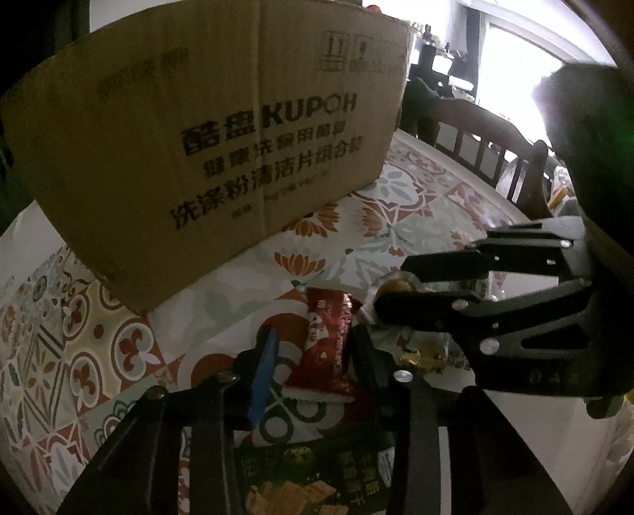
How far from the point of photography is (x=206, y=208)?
11.1 cm

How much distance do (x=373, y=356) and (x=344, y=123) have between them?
13.1cm

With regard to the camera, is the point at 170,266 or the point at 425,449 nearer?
the point at 425,449

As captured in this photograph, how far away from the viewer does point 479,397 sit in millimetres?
61

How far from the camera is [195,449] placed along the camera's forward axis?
46 millimetres

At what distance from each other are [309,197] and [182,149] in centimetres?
10.0

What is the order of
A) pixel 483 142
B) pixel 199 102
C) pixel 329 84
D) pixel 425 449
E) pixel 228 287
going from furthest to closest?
pixel 483 142 > pixel 228 287 > pixel 329 84 > pixel 199 102 > pixel 425 449

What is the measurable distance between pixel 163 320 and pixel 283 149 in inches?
4.82

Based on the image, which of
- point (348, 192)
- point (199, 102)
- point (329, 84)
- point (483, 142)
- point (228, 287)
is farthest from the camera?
point (483, 142)

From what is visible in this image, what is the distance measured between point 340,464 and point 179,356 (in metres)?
0.101

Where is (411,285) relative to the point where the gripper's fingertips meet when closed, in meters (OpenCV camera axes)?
(0.058, -0.025, 0.006)

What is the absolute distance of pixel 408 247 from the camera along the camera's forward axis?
172 millimetres

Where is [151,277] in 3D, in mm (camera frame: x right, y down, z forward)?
(-89, 5, 111)

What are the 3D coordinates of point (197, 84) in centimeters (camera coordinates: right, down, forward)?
(-4.3, -6.8, 6.3)

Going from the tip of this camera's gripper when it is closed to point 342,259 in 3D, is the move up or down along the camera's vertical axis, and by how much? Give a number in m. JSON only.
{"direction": "up", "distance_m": 0.041}

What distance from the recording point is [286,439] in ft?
0.318

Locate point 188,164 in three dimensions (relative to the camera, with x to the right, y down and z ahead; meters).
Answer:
(-0.053, -0.044, 0.087)

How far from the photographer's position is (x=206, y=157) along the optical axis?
9.0cm

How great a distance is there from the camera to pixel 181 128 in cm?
7.2

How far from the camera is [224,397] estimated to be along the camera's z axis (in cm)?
7.0

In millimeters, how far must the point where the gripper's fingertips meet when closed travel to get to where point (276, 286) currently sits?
37

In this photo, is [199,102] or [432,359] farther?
[432,359]

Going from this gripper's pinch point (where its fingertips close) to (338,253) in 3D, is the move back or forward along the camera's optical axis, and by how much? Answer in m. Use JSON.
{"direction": "forward", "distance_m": 0.034}

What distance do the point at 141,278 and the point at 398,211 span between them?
0.195 meters

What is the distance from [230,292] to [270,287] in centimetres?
2.5

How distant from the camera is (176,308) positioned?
0.436 feet

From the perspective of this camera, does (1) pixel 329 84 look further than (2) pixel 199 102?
Yes
